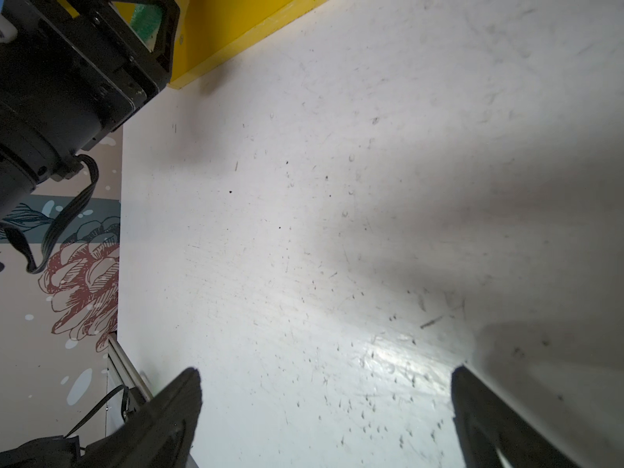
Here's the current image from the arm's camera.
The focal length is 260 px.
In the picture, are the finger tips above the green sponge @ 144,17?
no
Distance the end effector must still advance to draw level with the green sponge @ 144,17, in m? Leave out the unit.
0.172
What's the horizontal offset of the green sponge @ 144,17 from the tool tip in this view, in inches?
5.3 left
